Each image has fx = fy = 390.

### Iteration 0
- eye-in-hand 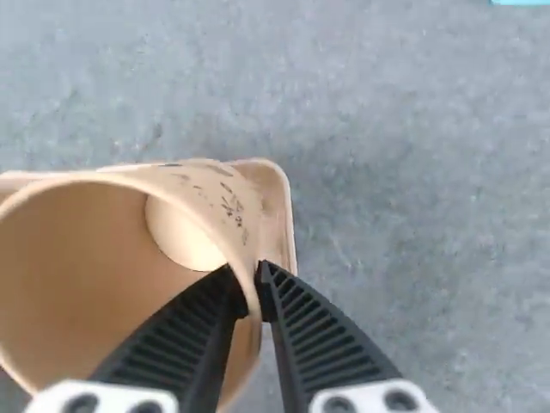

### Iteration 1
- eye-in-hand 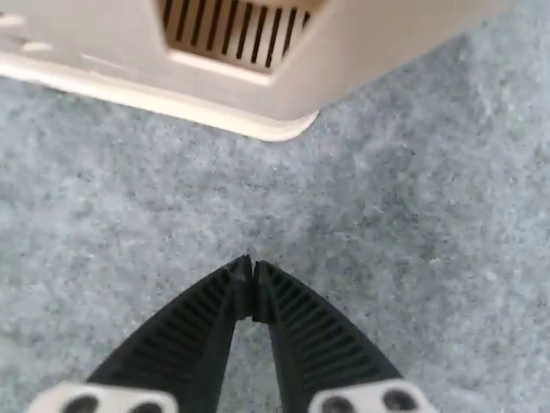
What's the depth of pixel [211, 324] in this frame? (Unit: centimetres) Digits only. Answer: 10
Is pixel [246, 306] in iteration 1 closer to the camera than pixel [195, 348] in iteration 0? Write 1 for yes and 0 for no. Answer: 0
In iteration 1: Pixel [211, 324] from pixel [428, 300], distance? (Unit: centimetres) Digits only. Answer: 9
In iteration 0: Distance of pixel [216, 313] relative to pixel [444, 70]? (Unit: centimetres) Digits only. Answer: 39
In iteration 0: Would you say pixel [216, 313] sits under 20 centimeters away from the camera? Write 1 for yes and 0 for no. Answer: 1
